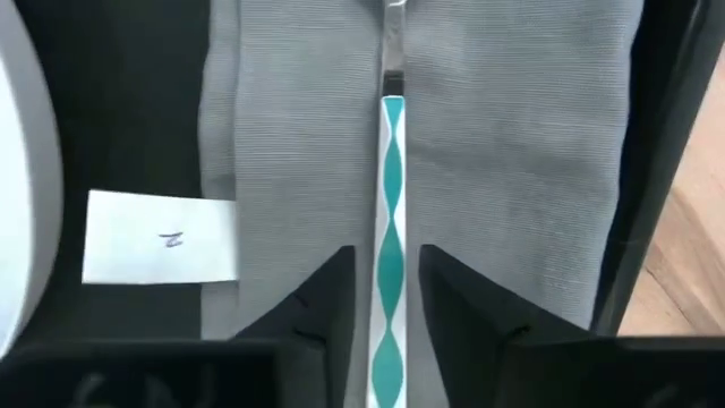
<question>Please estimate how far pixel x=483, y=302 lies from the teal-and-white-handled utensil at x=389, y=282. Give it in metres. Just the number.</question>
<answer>0.051</answer>
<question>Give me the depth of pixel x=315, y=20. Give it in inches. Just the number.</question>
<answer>4.5</answer>
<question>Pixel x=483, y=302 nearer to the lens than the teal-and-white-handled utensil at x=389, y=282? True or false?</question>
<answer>True.</answer>
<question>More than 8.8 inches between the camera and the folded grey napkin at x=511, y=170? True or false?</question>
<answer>False.</answer>
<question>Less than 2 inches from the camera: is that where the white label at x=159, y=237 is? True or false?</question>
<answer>False.</answer>
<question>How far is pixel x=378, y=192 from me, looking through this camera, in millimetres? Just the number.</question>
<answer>116</answer>
